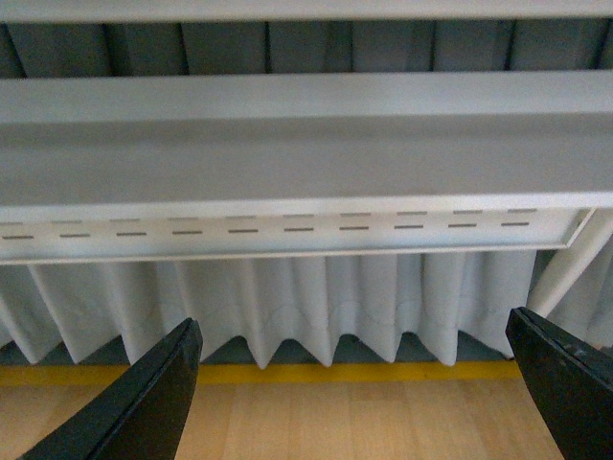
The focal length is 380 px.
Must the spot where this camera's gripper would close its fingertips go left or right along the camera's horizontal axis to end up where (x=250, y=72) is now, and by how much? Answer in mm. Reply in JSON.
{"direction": "left", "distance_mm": 96}

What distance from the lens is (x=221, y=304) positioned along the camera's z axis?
812 millimetres

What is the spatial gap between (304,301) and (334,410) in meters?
0.219

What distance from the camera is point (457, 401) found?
750 millimetres

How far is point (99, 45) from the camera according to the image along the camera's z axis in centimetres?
55.5

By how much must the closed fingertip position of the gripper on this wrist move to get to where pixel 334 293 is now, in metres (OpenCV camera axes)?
(0.051, 0.102, 0.707)

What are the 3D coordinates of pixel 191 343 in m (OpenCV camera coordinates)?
(-0.028, 0.026, 0.092)

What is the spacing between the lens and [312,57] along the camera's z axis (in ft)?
1.907

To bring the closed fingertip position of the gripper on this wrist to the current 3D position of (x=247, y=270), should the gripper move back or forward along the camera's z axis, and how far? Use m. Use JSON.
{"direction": "forward", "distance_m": 0.646}

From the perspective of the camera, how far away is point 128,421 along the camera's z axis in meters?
0.067

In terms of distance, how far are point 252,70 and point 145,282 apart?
0.457 metres

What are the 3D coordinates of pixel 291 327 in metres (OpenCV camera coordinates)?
(-0.031, 0.192, 0.791)

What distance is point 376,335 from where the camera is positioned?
0.776 metres

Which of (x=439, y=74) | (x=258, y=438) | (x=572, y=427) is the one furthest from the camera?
(x=258, y=438)

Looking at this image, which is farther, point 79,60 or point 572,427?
point 79,60

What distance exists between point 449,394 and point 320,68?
0.657m

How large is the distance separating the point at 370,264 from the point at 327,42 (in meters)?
0.402

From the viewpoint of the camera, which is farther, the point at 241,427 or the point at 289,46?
the point at 241,427

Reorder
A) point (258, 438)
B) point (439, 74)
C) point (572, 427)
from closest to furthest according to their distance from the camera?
1. point (572, 427)
2. point (439, 74)
3. point (258, 438)

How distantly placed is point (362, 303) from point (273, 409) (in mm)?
277

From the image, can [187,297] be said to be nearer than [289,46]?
No

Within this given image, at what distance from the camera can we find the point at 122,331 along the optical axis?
0.754 m

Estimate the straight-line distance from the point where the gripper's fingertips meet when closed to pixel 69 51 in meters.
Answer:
0.649

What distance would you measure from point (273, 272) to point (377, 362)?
0.958 ft

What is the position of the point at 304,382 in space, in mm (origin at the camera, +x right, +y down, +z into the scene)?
(-6, 302, 776)

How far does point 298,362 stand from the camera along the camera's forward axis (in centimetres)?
80.4

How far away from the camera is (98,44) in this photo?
1.818 ft
